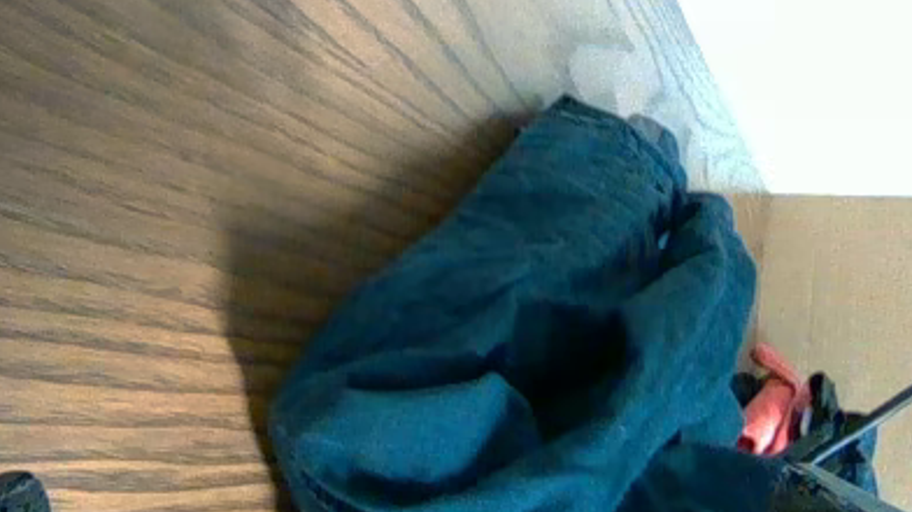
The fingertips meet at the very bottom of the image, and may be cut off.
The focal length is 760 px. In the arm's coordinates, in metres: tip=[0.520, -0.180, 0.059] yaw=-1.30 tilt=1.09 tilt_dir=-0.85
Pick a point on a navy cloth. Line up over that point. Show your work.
Navy cloth: pixel (529, 492)
Going straight down, the gripper lands at: (73, 423)
Error right in the picture ≈ 0.083 m
Error up in the picture ≈ -0.029 m
Picture right, in the arm's axes = (cos(yaw), sin(yaw)) = (cos(-1.30), sin(-1.30)) = (0.267, -0.964)
Picture up, in the arm's axes = (-sin(yaw), cos(yaw)) = (0.964, 0.267)
Move = error right × picture right + error up × picture up = 0.083 × (0.267, -0.964) + (-0.029) × (0.964, 0.267) = (-0.006, -0.088) m
Goal = tip + move = (0.520, -0.180) + (-0.006, -0.088) = (0.514, -0.268) m
Distance to move = √((-0.006)² + (-0.088)²) = 0.088 m
Lined up to begin with (within 0.02 m)? 0.088 ≥ 0.02, so no
